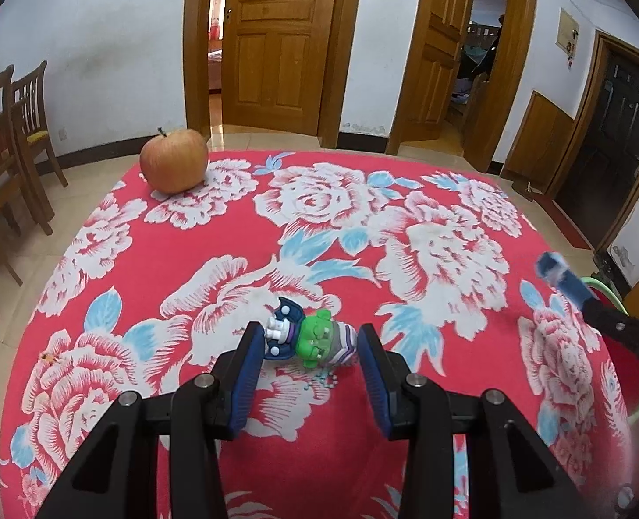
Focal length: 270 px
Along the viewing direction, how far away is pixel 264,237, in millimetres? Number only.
207
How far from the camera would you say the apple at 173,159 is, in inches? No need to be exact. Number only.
8
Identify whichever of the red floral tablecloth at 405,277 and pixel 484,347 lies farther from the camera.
red floral tablecloth at 405,277
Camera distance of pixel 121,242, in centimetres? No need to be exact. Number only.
18
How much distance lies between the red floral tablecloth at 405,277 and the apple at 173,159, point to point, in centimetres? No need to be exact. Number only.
22
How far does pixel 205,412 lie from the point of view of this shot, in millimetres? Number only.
64
